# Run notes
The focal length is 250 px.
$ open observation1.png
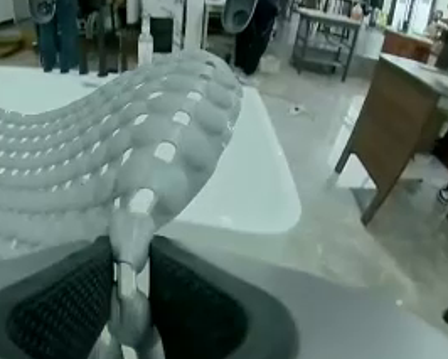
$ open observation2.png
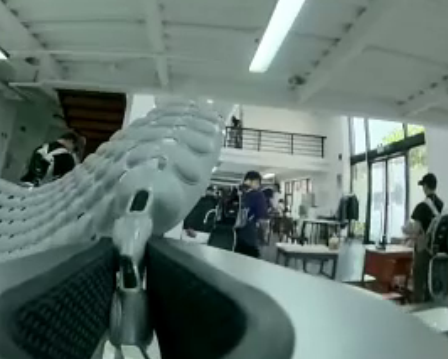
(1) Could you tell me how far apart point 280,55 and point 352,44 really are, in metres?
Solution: About 0.79 meters
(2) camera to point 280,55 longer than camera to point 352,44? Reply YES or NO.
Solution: YES
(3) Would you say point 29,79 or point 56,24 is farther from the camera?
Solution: Point 29,79
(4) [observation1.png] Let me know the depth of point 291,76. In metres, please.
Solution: About 2.93 meters
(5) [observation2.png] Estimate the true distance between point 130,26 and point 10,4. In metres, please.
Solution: About 1.35 meters
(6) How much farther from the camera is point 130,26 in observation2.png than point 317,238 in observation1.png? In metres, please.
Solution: 0.79 meters
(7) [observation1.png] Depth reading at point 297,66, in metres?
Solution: About 3.16 meters
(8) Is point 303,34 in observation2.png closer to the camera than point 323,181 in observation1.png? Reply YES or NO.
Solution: NO
